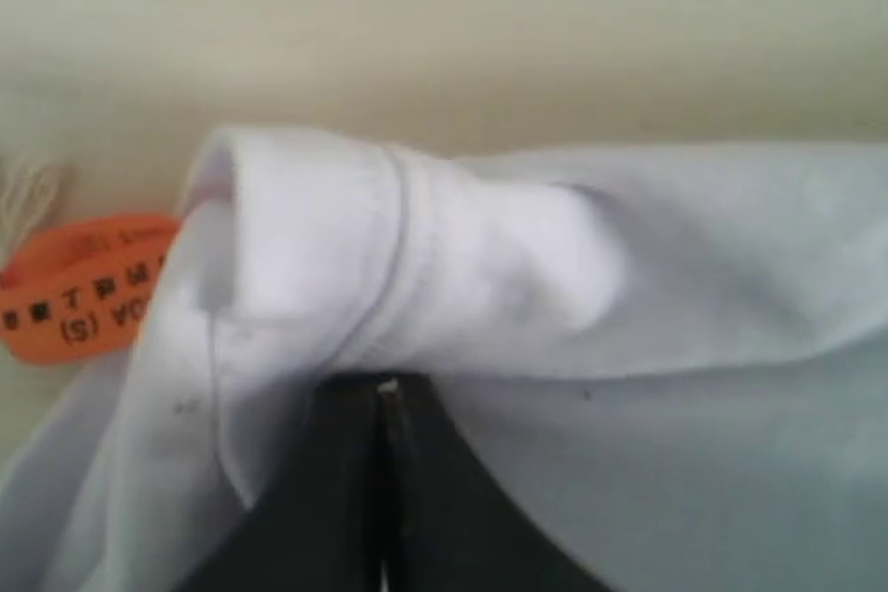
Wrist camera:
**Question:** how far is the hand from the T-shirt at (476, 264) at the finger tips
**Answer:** 3.0 centimeters.

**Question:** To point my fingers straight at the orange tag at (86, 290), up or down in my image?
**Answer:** Up.

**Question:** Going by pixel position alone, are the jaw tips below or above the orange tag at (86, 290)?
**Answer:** Below.

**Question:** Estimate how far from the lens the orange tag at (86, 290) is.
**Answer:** 11.4 centimeters.

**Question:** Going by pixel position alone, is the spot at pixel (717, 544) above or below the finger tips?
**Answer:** Below.

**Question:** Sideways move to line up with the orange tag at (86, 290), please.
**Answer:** Left by 3.8 centimeters.

